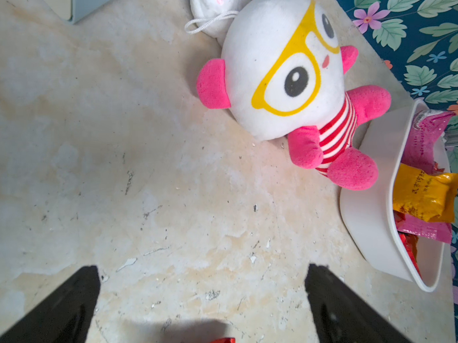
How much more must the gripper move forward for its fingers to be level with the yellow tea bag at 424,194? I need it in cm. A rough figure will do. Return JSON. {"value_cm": 14}
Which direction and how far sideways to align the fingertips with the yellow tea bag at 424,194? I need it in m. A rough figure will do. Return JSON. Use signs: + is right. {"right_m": 0.24}
